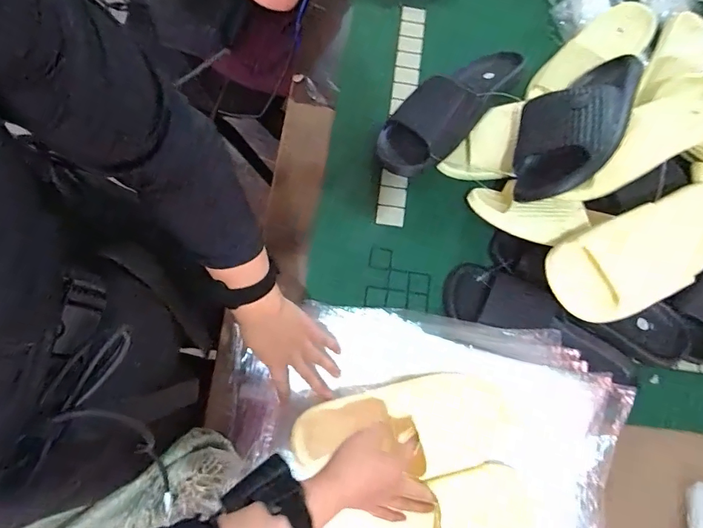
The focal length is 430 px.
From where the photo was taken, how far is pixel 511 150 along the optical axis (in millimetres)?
589

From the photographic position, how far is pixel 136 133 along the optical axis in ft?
0.84

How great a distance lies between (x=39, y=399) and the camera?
270mm

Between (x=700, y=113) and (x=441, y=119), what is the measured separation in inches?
12.50

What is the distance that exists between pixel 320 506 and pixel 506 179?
473 millimetres

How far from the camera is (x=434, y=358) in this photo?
0.56m

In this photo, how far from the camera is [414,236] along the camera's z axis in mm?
609

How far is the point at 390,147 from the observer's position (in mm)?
601

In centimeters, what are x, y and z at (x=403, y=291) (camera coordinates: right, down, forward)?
(7.1, 3.8, 58.8)

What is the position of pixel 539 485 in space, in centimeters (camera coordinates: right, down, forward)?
(22.5, 26.5, 51.3)

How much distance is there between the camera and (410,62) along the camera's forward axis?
27.02 inches

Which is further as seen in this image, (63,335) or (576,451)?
(576,451)

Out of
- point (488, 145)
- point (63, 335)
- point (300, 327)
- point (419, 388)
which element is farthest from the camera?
point (488, 145)

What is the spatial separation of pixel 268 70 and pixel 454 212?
0.51 m

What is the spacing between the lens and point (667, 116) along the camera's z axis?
54.5 centimetres

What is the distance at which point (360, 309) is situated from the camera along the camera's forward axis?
0.57 metres

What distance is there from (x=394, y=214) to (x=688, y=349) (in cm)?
41.4

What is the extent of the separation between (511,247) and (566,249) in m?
0.10

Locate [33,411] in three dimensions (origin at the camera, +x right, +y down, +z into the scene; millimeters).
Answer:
(-197, 92, 266)

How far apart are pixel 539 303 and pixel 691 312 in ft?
0.64

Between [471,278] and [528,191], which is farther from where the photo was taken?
[471,278]

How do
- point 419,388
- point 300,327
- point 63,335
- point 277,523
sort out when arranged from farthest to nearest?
point 419,388 > point 300,327 > point 277,523 > point 63,335

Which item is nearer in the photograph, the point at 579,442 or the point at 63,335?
the point at 63,335
